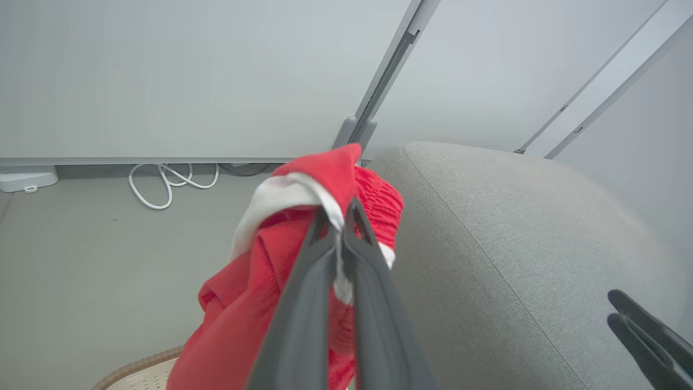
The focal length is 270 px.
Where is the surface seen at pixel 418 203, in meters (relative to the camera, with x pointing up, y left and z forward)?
(-0.028, -0.125, 0.461)

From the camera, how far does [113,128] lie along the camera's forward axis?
50.3 cm

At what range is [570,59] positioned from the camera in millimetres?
959

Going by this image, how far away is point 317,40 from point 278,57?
9.1 cm

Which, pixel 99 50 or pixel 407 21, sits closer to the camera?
pixel 99 50

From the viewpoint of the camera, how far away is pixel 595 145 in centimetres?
112.2

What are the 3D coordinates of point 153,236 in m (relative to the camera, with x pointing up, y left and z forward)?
(-0.103, 0.404, 0.541)

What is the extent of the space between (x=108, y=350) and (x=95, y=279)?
13.0 centimetres

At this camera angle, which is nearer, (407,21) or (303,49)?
(303,49)

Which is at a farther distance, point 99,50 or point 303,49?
point 303,49

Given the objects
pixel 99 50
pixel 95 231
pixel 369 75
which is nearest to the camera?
pixel 99 50

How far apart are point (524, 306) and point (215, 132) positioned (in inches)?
26.19

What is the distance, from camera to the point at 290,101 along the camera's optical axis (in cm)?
63.4

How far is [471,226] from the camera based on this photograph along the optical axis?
0.410 meters

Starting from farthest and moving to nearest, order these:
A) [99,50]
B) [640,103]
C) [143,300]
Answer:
[640,103] → [143,300] → [99,50]

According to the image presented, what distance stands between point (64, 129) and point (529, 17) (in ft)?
3.747

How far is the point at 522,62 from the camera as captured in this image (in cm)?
86.7

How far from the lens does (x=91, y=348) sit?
0.383 meters

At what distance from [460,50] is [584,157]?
2.950 feet

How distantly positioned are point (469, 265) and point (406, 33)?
54.8cm

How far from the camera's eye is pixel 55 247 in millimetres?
452

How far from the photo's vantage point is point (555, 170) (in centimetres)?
74.6

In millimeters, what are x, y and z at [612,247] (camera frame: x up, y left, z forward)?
(-120, -524, 501)
